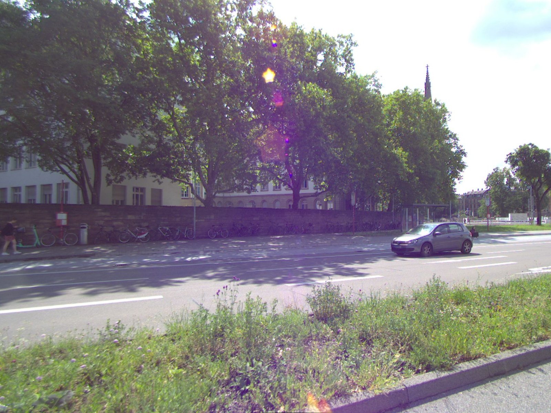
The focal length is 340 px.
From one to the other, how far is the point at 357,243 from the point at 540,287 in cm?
1466

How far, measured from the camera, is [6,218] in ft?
60.3

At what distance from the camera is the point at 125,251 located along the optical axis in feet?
55.2

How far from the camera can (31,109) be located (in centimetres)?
1641

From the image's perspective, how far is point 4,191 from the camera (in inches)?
1293

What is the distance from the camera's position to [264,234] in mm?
25577

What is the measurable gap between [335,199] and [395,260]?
4918 centimetres

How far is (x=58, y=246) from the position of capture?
1760cm

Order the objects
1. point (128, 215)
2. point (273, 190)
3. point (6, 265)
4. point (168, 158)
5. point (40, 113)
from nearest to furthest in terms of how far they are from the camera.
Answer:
point (6, 265), point (40, 113), point (128, 215), point (168, 158), point (273, 190)

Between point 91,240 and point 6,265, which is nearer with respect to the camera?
point 6,265

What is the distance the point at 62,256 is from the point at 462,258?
53.6ft

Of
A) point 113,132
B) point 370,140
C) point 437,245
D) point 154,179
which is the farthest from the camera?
point 154,179

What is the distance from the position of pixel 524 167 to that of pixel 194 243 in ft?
150

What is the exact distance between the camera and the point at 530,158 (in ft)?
147

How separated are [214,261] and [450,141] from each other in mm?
42192

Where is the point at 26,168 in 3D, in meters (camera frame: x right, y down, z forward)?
(-21.50, -3.14, 30.68)

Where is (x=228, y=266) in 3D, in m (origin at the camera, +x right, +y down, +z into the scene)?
(-1.57, 1.94, 11.54)

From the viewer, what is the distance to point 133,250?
17.0 metres

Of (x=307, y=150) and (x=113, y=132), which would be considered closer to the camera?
(x=113, y=132)

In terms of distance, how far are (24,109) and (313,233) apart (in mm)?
19435

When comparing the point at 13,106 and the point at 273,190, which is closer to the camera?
the point at 13,106

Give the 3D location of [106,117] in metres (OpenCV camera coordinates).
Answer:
(-7.89, -4.00, 16.44)

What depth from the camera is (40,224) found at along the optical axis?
63.0 ft
